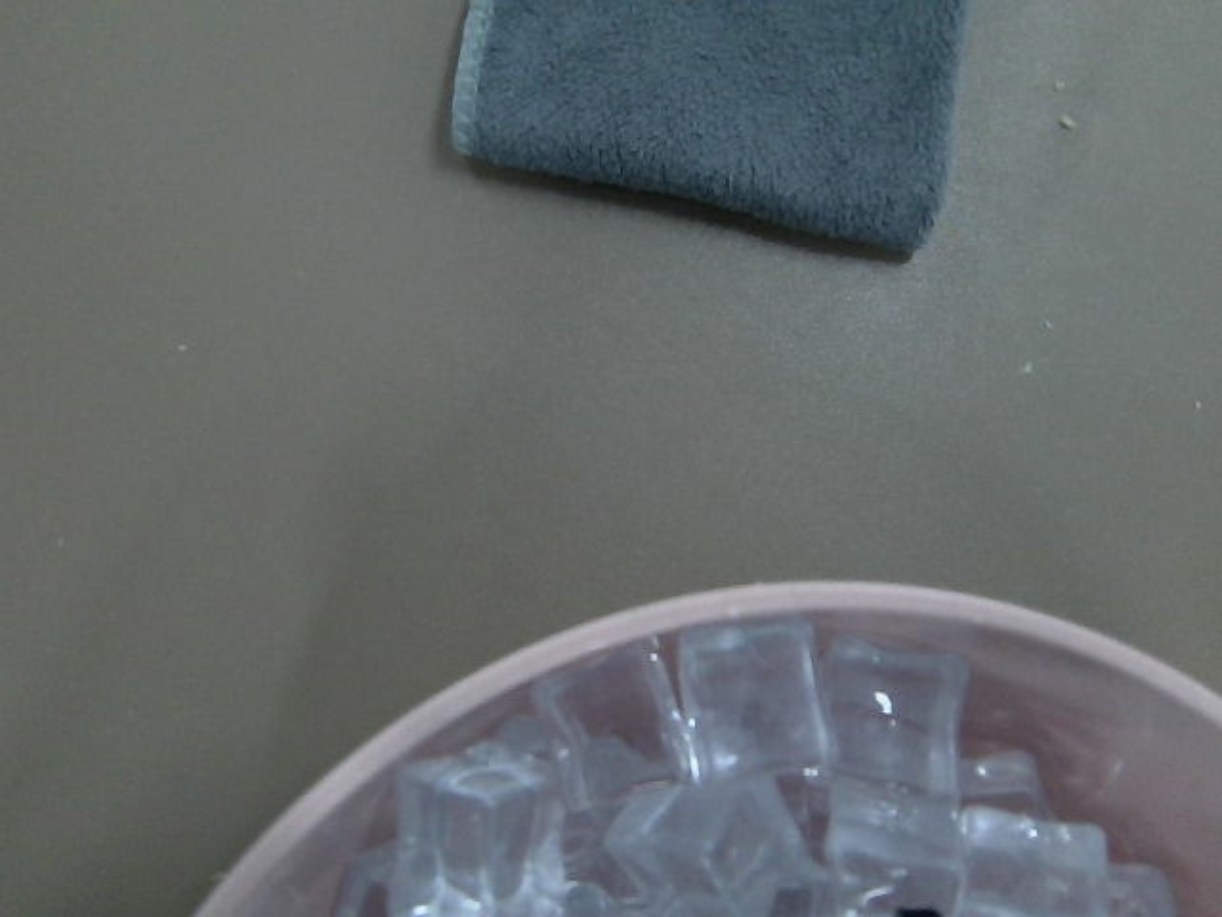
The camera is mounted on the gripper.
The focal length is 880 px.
Find the true width of the ice at (753, 707). Use m. Return JSON.
Answer: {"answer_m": 0.027}
